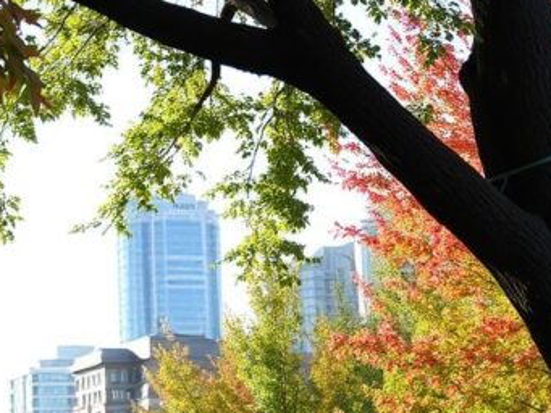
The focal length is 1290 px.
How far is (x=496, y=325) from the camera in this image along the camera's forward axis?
1126 cm

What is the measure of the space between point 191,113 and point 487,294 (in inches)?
176

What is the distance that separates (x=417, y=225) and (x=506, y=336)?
1.34m

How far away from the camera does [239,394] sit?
23.4 metres

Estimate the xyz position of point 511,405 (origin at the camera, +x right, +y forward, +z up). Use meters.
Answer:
(2.13, 11.64, -1.80)

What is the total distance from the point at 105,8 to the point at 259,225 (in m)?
2.98

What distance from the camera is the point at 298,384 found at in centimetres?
2251

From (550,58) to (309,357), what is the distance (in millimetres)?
22026

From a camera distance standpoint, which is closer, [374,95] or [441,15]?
[374,95]

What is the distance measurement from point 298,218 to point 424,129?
106 inches

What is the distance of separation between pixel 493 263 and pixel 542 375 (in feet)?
19.8

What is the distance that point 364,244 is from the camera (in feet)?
42.2

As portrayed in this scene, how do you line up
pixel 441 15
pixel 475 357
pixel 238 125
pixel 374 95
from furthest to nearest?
pixel 475 357
pixel 238 125
pixel 441 15
pixel 374 95

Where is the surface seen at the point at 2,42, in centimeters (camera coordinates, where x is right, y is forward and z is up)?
(-77, 368, 47)

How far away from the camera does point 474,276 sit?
454 inches

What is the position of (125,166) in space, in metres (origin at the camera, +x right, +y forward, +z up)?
(-1.03, 8.90, 0.27)

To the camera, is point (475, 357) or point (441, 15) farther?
point (475, 357)

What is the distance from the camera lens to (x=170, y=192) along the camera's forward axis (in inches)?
351

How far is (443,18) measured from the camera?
22.0 feet

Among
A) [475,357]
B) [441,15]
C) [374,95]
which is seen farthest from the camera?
[475,357]

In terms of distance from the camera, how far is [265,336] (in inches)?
901

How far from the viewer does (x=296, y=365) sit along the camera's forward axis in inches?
900

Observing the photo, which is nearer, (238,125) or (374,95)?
(374,95)
